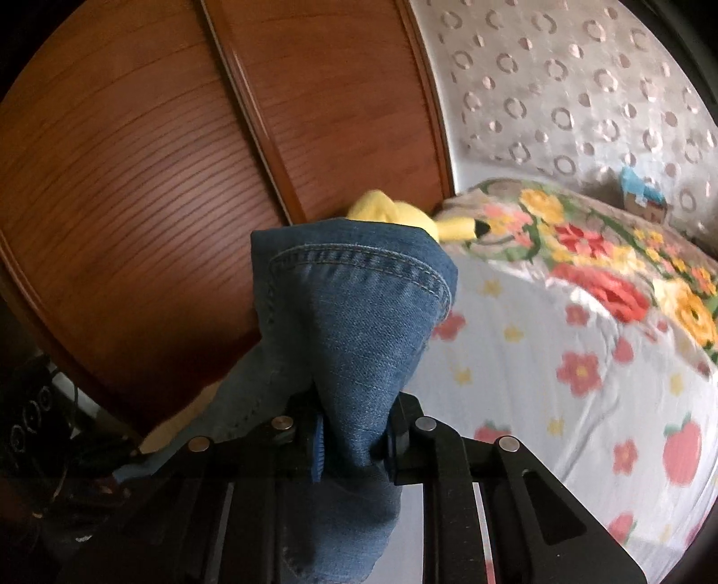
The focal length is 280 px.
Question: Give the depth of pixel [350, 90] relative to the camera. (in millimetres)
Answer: I'd estimate 630 millimetres.

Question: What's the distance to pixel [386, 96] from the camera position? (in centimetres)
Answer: Roughly 71.3 centimetres.

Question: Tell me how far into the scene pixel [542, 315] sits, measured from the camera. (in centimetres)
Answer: It's roughly 25.6 centimetres from the lens.

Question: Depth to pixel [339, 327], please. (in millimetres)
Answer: Pixel [339, 327] sits about 86 millimetres away.

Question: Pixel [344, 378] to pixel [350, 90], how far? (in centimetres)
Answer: Looks like 82.5 centimetres.

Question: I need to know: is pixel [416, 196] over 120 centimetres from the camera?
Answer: no

